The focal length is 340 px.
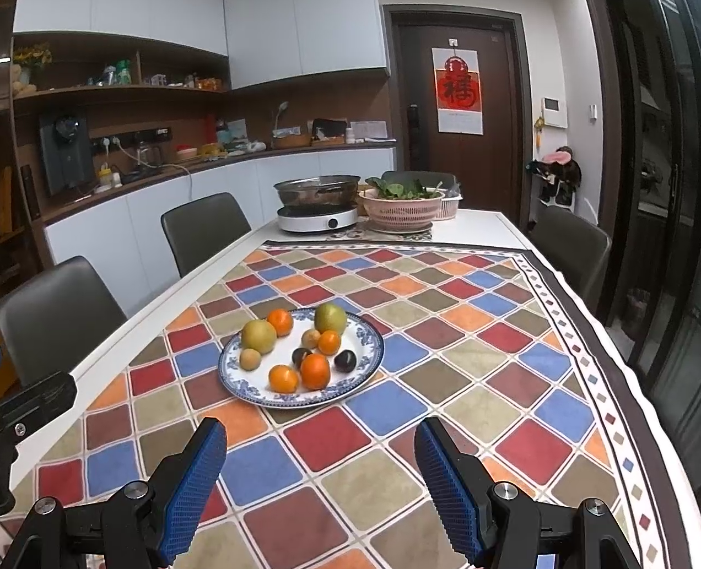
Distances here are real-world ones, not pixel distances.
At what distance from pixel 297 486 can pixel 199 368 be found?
0.24 meters

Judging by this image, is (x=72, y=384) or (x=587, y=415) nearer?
(x=72, y=384)

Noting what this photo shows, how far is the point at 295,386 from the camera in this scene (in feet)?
1.20

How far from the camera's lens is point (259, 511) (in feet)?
0.76

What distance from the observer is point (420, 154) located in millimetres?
2347

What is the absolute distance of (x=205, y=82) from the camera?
1.85m

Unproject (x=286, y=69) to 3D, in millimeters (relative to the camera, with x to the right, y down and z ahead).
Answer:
(-360, -1381, 1815)

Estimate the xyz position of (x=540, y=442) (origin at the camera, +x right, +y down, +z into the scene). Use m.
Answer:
(0.201, 0.153, 0.282)

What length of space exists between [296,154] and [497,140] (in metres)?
1.44

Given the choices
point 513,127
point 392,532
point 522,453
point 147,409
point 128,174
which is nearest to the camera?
point 392,532

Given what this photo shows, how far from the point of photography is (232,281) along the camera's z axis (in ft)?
2.29

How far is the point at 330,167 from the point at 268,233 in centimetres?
118.6

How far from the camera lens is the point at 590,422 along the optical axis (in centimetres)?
29.5

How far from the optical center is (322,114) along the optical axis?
85.35 inches

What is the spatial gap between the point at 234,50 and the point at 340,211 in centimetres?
176.0

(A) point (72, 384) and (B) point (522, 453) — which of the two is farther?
(B) point (522, 453)

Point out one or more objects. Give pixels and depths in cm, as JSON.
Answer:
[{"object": "steel pot", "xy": [317, 193], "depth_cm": 91.1}, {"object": "blue-and-white plate", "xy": [365, 361], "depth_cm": 41.0}]

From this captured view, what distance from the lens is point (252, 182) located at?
205.0cm
